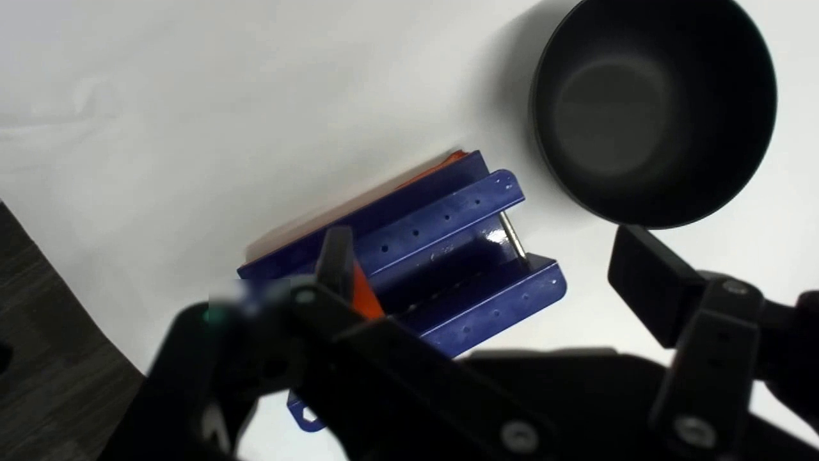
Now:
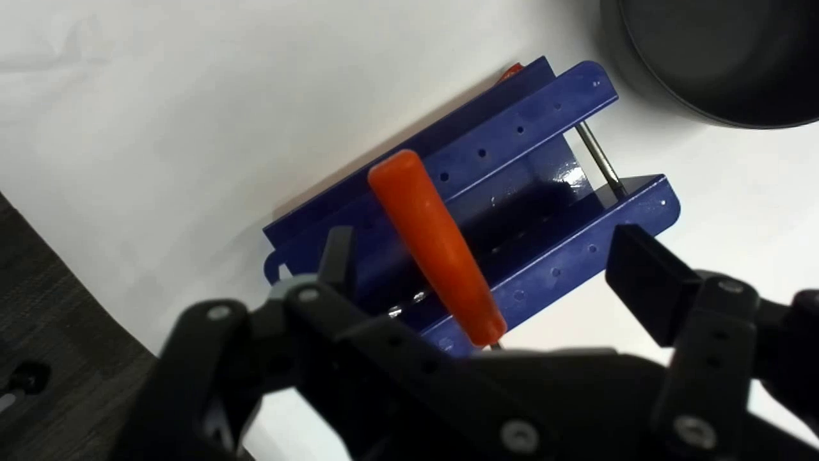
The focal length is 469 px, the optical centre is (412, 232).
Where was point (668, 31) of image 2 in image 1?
[580, 138]
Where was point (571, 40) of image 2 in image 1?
[503, 138]
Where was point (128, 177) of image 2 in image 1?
[129, 218]
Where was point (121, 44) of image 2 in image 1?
[134, 108]
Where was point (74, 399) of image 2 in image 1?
[34, 383]
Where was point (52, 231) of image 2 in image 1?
[60, 258]
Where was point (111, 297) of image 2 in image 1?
[105, 316]
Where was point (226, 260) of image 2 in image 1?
[205, 293]
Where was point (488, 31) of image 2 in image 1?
[438, 124]
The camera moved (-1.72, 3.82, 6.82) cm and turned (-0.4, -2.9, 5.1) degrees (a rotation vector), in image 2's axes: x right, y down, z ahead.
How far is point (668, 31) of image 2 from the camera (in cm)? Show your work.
Match in image 1: (580, 138)
Lens distortion: small
With the camera's turn undone = (580, 138) rotated by (0.4, 2.9, -5.1) degrees = (598, 117)
Parallax in y = 117 − 31 = 86 px
Pixels from centre = 117 − 232 = -115 px
Depth = (focal length × move down − pixels from centre × move ahead) ÷ parallax = (469 × 3.82 − (-115) × 6.82) ÷ 86 = (1791.58 − (-784.3)) ÷ 86 = 2575.88 ÷ 86 = 30.0 cm
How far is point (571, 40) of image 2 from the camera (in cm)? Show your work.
Match in image 1: (503, 138)
Lens distortion: small
With the camera's turn undone = (503, 138) rotated by (0.4, 2.9, -5.1) degrees = (519, 125)
Parallax in y = 125 − 40 = 85 px
Pixels from centre = 125 − 232 = -107 px
Depth = (focal length × move down − pixels from centre × move ahead) ÷ parallax = (469 × 3.82 − (-107) × 6.82) ÷ 85 = (1791.58 − (-729.74)) ÷ 85 = 2521.32 ÷ 85 = 29.7 cm
